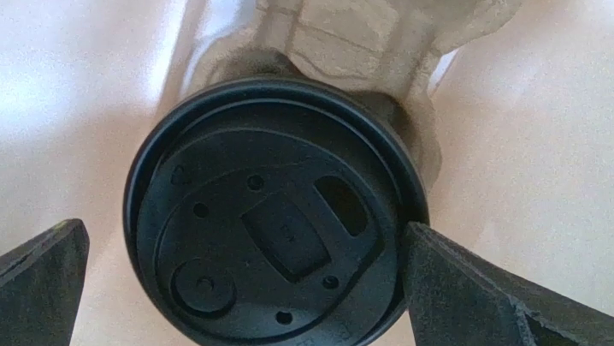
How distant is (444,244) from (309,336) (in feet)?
0.17

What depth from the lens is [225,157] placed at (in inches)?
5.74

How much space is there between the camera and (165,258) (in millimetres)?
155

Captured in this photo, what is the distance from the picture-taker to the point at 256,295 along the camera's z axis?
0.515 feet

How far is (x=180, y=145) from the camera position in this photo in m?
0.15

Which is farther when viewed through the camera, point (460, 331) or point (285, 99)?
point (285, 99)

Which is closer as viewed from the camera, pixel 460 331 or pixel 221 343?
pixel 460 331

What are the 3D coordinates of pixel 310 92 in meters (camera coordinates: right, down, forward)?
(0.001, -0.021, 0.150)

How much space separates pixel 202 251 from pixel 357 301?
0.04m

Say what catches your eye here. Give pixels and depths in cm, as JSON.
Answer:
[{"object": "takeout coffee", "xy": [277, 242], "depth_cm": 15.3}]

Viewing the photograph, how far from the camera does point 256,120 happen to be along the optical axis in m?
0.14

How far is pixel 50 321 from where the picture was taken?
118 mm

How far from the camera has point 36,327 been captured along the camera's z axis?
11.0 centimetres

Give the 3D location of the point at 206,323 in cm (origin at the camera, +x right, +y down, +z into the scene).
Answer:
(-2.9, 4.4, 16.0)

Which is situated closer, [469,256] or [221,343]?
[469,256]

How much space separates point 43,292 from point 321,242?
0.07 meters

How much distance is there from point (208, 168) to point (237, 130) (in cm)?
1.3

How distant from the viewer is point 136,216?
154 mm
